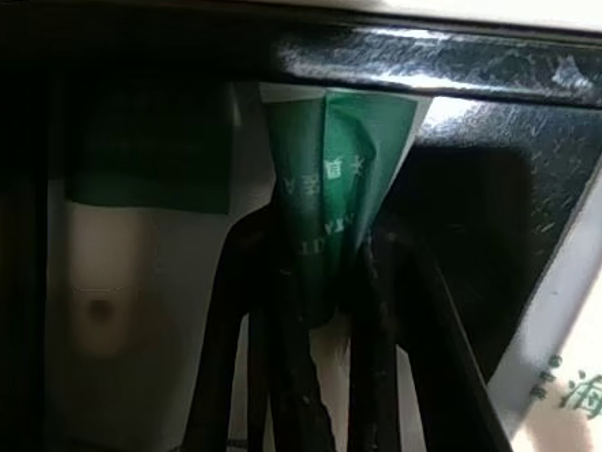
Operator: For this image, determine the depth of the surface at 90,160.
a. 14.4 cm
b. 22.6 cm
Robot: a
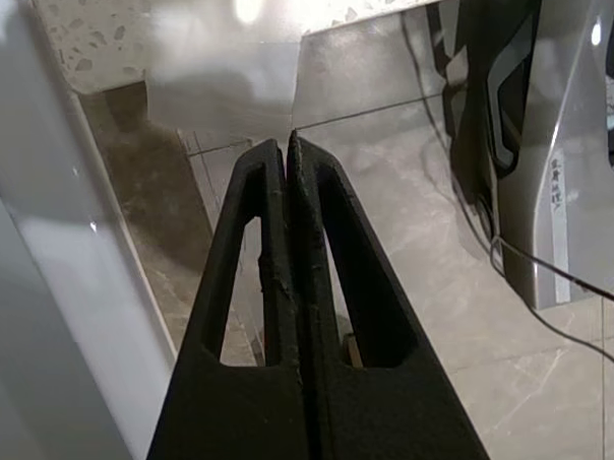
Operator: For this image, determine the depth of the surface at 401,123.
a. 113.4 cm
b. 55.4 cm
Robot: a
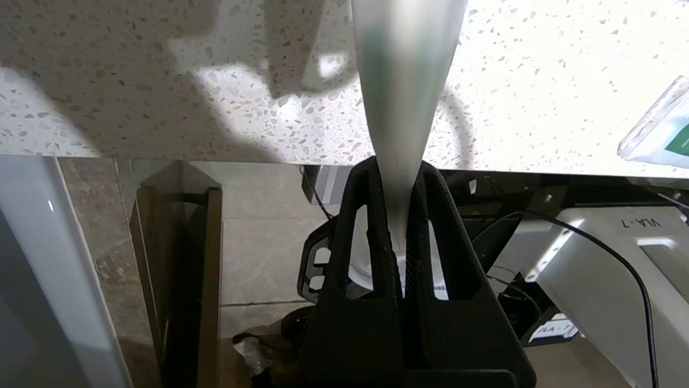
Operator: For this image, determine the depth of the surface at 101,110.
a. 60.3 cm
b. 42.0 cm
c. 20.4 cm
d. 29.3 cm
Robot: c
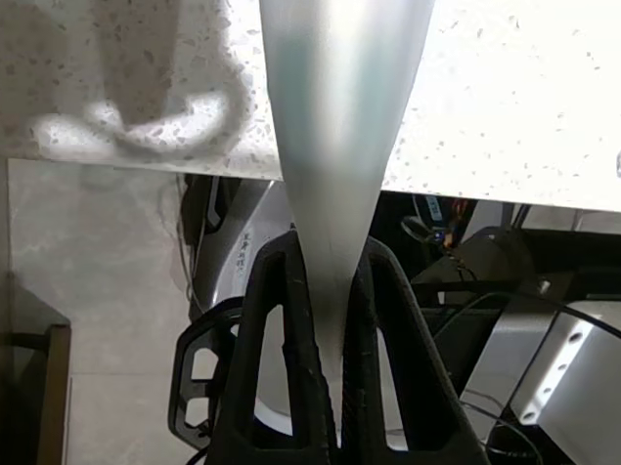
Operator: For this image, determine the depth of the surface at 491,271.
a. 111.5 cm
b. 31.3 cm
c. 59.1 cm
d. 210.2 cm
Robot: c
